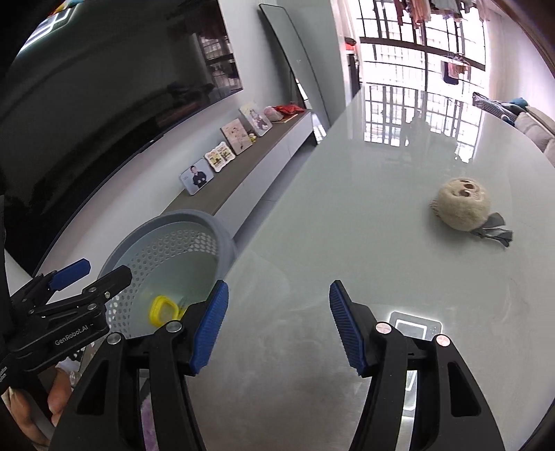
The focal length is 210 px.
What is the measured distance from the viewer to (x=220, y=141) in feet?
3.788

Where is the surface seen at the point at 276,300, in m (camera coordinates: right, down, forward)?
(-0.001, 0.051, 0.167)

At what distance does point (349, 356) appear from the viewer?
0.075m

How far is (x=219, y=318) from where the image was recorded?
0.097m

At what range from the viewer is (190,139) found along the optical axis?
96.1 cm

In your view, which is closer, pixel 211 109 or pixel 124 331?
pixel 124 331

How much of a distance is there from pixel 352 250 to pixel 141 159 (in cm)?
94.0

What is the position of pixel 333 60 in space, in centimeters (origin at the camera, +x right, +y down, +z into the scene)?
(52.8, -166.1, 145.3)

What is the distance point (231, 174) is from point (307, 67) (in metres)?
1.433

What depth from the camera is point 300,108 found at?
57.87 inches

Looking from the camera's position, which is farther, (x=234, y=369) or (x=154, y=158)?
(x=154, y=158)

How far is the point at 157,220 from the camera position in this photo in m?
0.325

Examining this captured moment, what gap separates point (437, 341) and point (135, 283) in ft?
1.416

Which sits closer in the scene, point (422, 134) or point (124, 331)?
point (124, 331)

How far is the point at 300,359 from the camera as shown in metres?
0.132

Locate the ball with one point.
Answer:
(461, 205)

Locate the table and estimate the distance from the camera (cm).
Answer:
[347, 226], 20.3 cm

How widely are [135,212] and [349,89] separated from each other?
2.416m

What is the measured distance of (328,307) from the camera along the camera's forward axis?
15.4 centimetres
